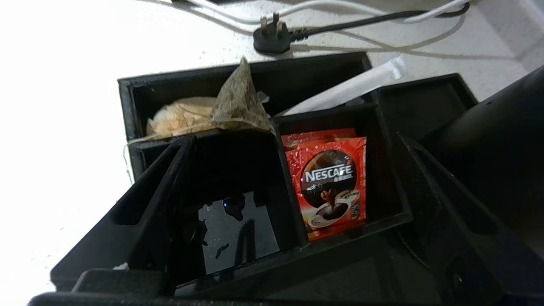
Say which is more distant from the camera: the surface at (x=443, y=146) or the surface at (x=431, y=55).
the surface at (x=431, y=55)
Quick check: how far is the surface at (x=505, y=65) from the surface at (x=431, y=55)? No need to be exact.
5 in
Can you tell how far the surface at (x=304, y=109) is from the camera? No need to be exact.
8 in
How far away does the surface at (x=279, y=72) sit from the point where this was shot? No need to be exact.
7 in
Identify whichever of the surface at (x=505, y=65) and the surface at (x=193, y=27) lies farther from the camera.
the surface at (x=505, y=65)
What's the distance to the surface at (x=126, y=41) from the camera position? No need to be exact.
10 in
